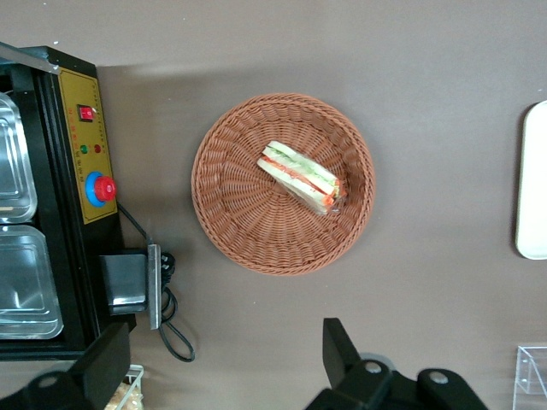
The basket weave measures 290 millimetres across.
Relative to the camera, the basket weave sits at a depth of 585 millimetres.
